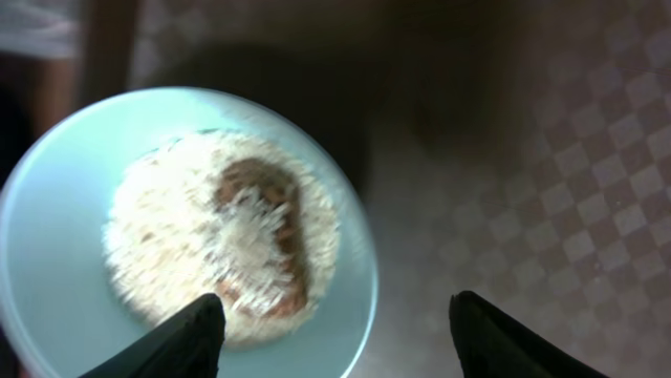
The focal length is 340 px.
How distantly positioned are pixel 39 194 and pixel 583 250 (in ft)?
0.697

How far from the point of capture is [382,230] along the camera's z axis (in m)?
0.152

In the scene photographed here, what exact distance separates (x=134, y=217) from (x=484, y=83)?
15.2 cm

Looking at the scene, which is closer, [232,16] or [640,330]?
[232,16]

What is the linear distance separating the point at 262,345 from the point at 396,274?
0.065 m

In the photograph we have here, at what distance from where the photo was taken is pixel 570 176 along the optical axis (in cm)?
14.7

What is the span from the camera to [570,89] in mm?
141

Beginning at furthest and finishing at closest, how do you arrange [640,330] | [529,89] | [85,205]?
[640,330] → [529,89] → [85,205]

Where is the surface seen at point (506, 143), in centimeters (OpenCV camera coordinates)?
(7.2, -2.0, 14.5)

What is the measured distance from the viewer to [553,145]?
145mm

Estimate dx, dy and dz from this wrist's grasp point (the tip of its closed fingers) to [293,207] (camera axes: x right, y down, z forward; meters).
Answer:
(-0.016, -0.027, 0.034)

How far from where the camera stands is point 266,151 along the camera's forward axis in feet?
0.424

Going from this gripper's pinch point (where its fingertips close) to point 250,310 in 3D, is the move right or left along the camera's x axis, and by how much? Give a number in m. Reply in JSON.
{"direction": "left", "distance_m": 0.033}

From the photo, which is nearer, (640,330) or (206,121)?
(206,121)

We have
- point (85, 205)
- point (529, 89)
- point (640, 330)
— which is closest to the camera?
point (85, 205)

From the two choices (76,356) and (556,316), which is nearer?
(76,356)

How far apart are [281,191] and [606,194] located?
141 millimetres

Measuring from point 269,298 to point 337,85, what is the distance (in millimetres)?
88

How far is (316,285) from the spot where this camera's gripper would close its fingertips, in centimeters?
4.2

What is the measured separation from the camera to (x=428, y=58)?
13.9 centimetres

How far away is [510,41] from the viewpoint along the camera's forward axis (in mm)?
137

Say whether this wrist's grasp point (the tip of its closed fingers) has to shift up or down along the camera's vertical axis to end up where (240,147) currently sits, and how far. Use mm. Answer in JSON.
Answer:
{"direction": "up", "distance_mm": 50}

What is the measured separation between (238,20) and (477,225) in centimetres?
13.3

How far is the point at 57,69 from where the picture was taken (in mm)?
141

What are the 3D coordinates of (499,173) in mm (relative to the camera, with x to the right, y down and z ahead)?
(70, -7, 147)

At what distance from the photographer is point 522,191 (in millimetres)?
149

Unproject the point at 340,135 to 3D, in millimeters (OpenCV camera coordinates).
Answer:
(1, -23, 144)
